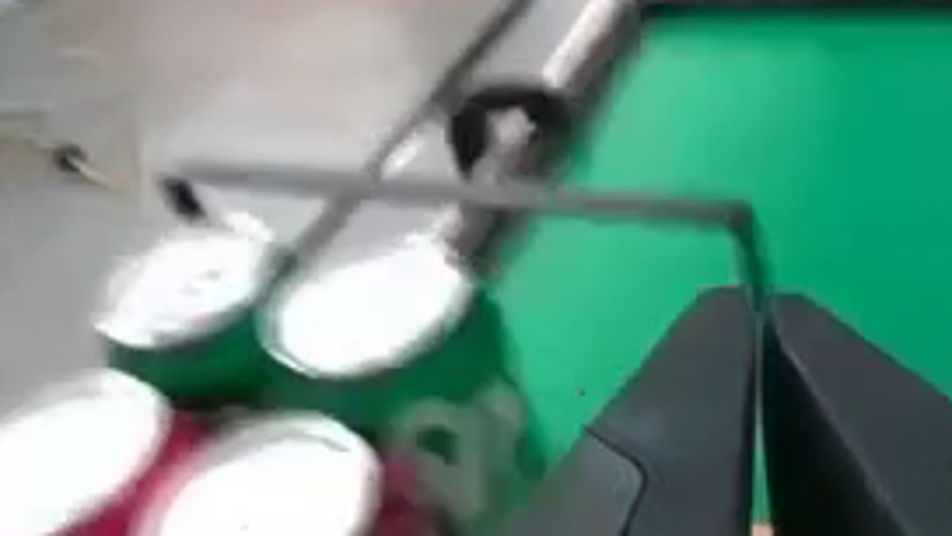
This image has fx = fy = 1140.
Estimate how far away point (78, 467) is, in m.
0.282
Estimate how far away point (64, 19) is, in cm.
322.0
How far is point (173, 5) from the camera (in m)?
3.161
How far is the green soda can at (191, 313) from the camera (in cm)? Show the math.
Physical span ≈ 4.8 cm
Edge pixels: (99, 313), (260, 313)
Span in pixels = 260 - 99 = 161 px
Depth = focal length * physical span / span in pixels = 1140 * 4.8 / 161 = 34.0 cm
